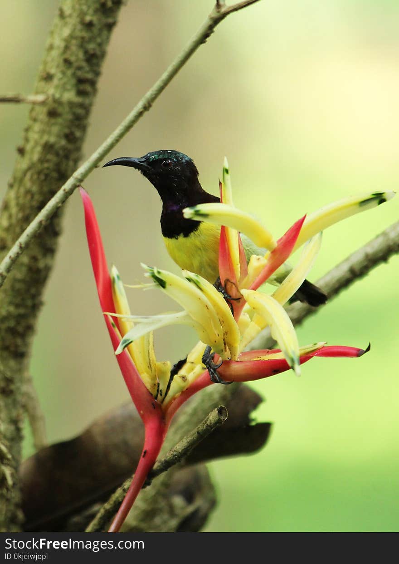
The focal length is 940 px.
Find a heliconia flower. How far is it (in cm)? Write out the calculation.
Location: (213, 315)
Endpoints: (111, 526), (393, 193)
Size in pixels = √((393 − 111)² + (526 − 193)²) = 436 px
Real size ≈ 14.4 cm
Distance = focal length × real size / size in pixels = 940 × 14.4 / 436 = 31.0 cm
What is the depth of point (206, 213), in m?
0.287
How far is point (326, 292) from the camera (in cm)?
45.2
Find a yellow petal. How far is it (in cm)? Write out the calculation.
Location: (229, 230)
Endpoints: (225, 157), (237, 280)
Size in pixels = √((237 − 225)² + (280 − 157)²) = 124 px
Real size ≈ 4.1 cm
Distance = focal length × real size / size in pixels = 940 × 4.1 / 124 = 31.1 cm
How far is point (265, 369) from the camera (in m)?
0.294
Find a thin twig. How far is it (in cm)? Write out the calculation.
Location: (161, 465)
Endpoints: (85, 529), (226, 410)
Size in pixels = √((226 − 85)² + (529 − 410)²) = 185 px
Real size ≈ 6.2 cm
Distance = focal length × real size / size in pixels = 940 × 6.2 / 185 = 31.5 cm
